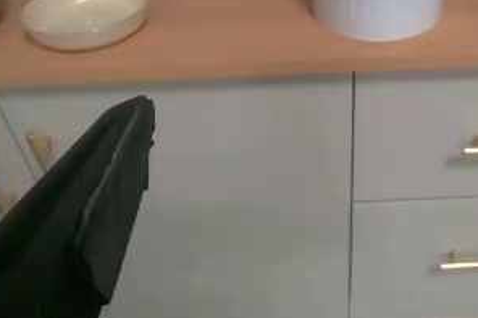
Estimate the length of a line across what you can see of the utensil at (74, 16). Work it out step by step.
Real size ≈ 12.7 cm
Opposite edges: (23, 24), (148, 6)
Size in pixels = √((148 − 23)² + (24 − 6)²) = 126 px
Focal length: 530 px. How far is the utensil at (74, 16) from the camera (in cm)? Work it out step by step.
Distance = focal length × real size / size in pixels = 530 × 12.7 / 126 = 53.4 cm
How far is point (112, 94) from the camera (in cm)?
54.4
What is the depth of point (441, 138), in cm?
60.6
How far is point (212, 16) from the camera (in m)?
0.583
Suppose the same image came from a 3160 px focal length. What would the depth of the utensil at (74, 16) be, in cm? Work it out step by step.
Distance = focal length × real size / size in pixels = 3160 × 12.7 / 126 = 318.5 cm
